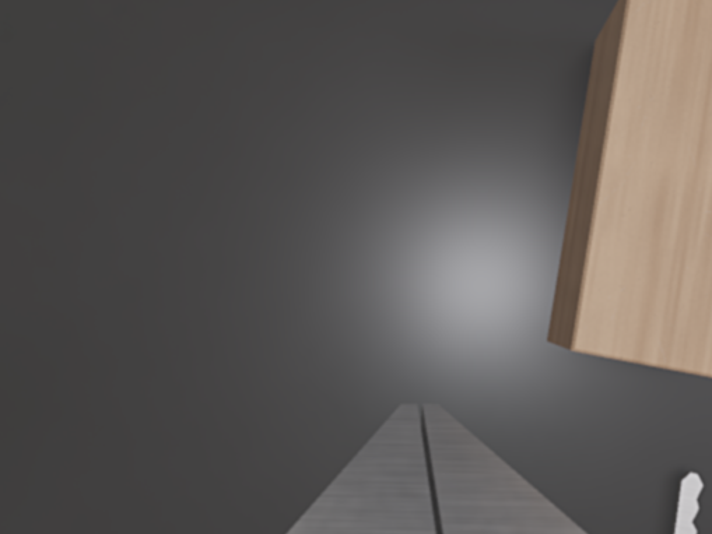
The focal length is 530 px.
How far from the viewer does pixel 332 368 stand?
19.6 cm

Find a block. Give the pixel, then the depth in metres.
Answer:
[690,183], 0.144 metres

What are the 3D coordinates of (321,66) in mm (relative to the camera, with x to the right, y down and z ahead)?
(-13, -78, 205)

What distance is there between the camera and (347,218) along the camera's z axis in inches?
7.83

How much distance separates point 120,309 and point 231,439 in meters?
0.07

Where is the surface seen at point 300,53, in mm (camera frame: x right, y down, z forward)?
(-22, -83, 206)

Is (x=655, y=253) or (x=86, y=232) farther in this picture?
(x=86, y=232)

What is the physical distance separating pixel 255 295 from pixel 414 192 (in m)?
0.07

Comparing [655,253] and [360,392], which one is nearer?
[655,253]

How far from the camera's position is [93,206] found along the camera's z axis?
0.22 m

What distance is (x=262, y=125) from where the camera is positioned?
207mm

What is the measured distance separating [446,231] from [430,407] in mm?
102

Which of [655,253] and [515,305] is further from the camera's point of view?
[515,305]

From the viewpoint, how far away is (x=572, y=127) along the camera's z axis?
0.614 feet

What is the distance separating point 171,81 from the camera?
0.705 ft

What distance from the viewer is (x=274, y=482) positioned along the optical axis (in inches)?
7.75

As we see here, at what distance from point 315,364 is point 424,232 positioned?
63 mm

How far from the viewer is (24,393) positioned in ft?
0.71
